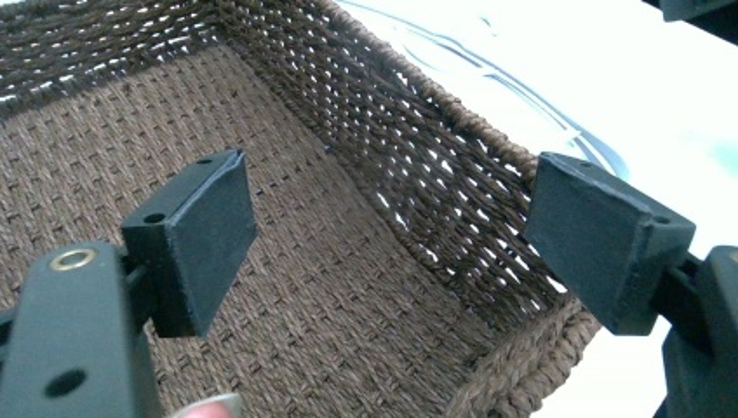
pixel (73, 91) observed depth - 306 millimeters
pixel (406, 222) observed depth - 255 millimeters
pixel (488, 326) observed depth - 233 millimeters
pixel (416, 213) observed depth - 238 millimeters
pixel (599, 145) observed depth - 347 millimeters
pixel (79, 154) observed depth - 274 millimeters
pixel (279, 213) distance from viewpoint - 265 millimeters
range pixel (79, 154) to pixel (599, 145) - 431 millimeters
